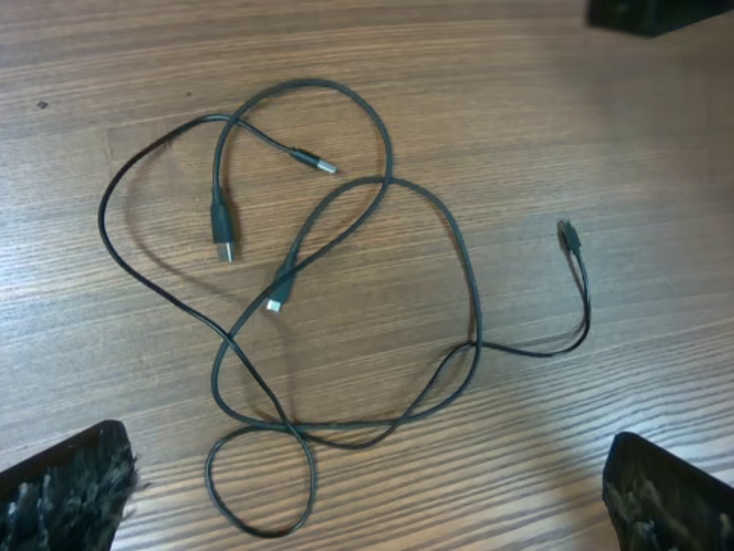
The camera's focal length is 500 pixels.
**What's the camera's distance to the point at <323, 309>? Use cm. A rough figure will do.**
35 centimetres

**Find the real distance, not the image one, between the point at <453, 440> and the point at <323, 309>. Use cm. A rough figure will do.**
14 centimetres

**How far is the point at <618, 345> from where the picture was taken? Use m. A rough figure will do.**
0.41 metres

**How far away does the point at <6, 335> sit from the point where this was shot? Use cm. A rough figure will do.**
31 centimetres

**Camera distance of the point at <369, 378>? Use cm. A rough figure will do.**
36 centimetres

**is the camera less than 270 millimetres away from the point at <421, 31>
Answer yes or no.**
No

